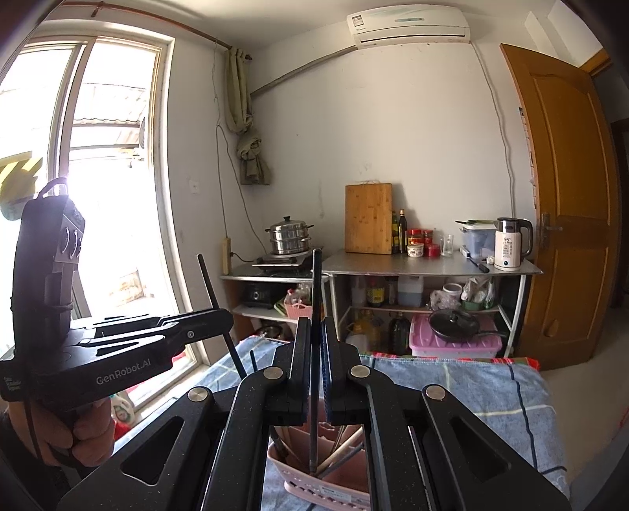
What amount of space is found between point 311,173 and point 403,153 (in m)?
0.64

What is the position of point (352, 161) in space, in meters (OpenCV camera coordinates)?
(0.255, -0.666, 1.467)

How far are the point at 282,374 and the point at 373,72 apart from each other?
1803 millimetres

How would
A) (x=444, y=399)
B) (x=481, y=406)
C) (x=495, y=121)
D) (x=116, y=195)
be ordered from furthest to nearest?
(x=116, y=195) → (x=495, y=121) → (x=481, y=406) → (x=444, y=399)

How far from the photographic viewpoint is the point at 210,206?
138.2 centimetres

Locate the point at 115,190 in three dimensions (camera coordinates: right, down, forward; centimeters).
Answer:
(-275.5, -102.8, 242.5)

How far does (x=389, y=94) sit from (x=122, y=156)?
3.00m

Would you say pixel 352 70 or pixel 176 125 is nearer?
pixel 176 125

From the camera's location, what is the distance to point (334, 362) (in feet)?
0.28

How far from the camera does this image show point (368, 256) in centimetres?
142.5

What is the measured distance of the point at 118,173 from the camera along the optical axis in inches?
91.07

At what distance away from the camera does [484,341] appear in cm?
97.8

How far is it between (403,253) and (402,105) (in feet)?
3.15

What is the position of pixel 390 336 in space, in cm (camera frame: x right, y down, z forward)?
(52.5, 48.9, 152.2)

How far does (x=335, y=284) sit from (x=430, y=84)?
4.654ft

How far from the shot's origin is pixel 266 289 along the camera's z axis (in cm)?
154.1

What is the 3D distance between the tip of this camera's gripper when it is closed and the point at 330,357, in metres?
0.04

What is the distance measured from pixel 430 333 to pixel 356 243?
2.353 feet

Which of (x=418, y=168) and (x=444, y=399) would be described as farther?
(x=418, y=168)

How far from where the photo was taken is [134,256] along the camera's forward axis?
9.947 feet

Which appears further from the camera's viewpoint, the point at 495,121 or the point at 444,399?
the point at 495,121

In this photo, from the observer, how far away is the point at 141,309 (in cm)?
277.0

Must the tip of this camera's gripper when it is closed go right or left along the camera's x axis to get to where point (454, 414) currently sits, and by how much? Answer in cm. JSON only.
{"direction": "right", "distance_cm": 4.2}

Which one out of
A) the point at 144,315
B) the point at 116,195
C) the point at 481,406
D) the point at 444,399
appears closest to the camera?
the point at 444,399

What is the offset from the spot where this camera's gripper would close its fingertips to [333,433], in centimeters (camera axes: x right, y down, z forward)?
(2.4, 16.6, 10.7)

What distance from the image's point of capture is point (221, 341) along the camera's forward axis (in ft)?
4.88

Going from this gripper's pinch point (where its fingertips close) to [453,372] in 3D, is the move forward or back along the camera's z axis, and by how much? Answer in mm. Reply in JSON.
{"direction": "forward", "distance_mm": 280}
